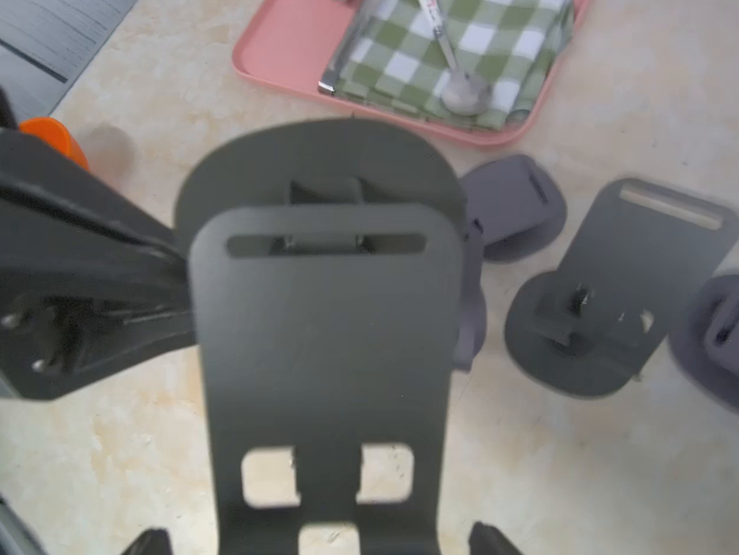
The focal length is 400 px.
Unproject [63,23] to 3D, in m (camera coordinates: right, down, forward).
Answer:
(-0.391, -0.300, 0.485)

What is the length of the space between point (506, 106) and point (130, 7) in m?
0.506

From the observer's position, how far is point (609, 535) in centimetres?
23.8

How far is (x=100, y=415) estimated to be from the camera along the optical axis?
0.307 meters

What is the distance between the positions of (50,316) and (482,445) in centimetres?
24.8

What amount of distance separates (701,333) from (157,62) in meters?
0.550

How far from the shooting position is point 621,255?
0.218 m

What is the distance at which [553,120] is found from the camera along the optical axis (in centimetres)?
34.1

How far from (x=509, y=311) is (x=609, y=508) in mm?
123

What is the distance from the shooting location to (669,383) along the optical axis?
0.264 m

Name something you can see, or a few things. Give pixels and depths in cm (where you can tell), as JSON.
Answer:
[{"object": "checked cloth", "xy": [468, 13], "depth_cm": 37.4}, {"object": "stand", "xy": [320, 350]}, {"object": "tray", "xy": [579, 27], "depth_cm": 36.8}, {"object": "spoon", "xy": [466, 93], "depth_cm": 34.3}]

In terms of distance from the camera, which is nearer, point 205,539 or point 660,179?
point 205,539

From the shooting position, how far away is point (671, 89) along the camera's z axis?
1.102 feet

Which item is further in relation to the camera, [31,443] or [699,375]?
[31,443]

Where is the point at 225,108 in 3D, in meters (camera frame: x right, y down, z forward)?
(-0.150, -0.161, 0.406)

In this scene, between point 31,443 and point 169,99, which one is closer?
point 31,443

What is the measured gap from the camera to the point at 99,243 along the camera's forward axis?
0.304 ft

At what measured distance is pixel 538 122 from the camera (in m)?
0.342
